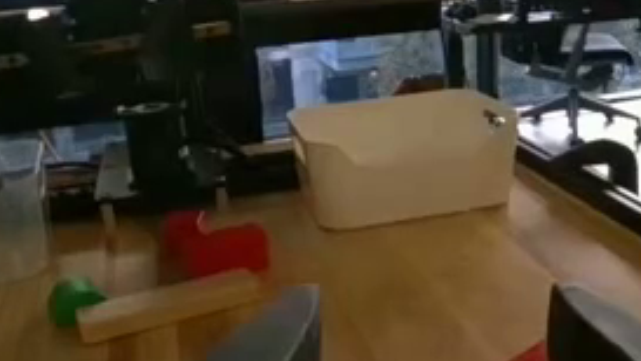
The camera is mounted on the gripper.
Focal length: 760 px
Looking at this photo, what's the depth of the point at x=92, y=19? roughly 0.56 m
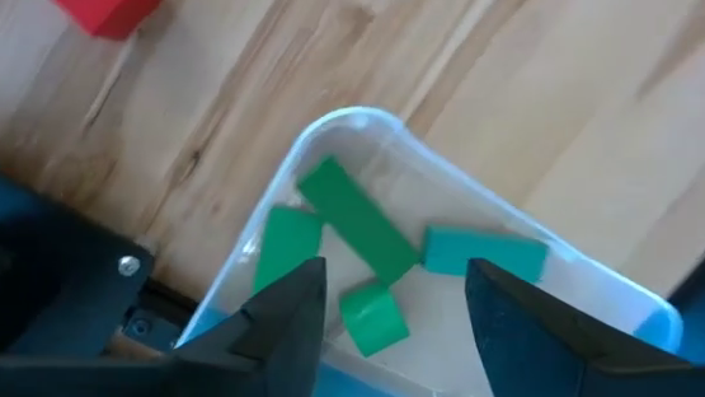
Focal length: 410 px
Looking at this photo, what's the depth of the point at x=450, y=285? roughly 0.25 m
